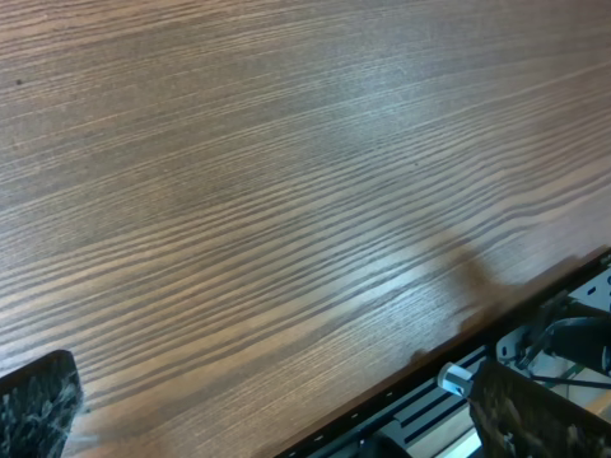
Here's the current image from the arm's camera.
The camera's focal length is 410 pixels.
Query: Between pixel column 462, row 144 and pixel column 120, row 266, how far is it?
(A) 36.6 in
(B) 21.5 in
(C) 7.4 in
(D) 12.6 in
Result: D
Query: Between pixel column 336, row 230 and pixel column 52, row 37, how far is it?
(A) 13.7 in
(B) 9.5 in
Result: B
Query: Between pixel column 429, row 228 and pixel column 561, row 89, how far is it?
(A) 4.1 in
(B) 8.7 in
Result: B
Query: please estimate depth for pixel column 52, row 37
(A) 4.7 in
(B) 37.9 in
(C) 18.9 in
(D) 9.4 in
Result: D
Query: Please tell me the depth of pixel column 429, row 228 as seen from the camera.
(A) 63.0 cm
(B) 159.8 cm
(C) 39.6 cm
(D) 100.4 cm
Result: C
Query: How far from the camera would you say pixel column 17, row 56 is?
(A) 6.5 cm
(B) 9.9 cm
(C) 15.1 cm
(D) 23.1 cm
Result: D
